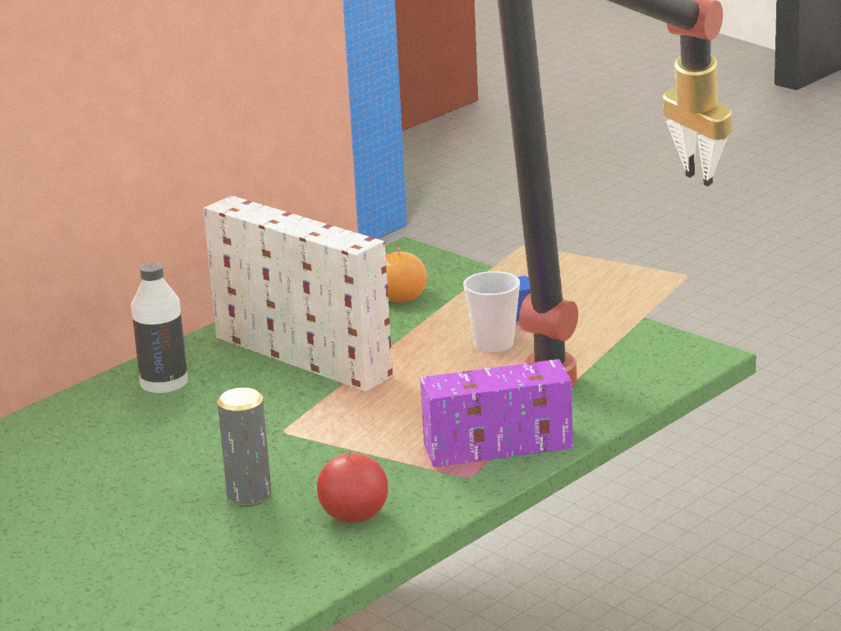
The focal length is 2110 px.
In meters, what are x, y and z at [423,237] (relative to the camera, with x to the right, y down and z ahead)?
(0.007, -0.184, 4.929)

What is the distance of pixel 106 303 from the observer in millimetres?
2946

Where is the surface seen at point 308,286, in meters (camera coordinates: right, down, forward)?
(-0.145, -0.038, 2.729)

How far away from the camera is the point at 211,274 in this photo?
9.358ft

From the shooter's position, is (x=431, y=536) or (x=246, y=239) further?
(x=246, y=239)

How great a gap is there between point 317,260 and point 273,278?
0.098m

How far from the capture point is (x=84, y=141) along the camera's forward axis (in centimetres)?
284.1

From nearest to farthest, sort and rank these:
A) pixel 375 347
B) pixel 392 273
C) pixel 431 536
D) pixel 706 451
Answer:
pixel 431 536 → pixel 375 347 → pixel 392 273 → pixel 706 451

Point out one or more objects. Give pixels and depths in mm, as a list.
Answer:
- bottle (158, 333): 2719 mm
- can (244, 446): 2438 mm

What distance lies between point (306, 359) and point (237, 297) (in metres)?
0.136

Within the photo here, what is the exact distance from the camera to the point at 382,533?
2.407m

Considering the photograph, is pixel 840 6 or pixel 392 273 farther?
pixel 840 6

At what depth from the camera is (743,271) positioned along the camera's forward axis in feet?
15.308

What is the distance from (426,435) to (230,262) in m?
0.426

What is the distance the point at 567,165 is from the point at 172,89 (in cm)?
247.5

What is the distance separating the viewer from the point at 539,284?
2.637 m

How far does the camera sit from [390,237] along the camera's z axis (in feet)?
16.188

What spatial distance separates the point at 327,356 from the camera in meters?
2.753
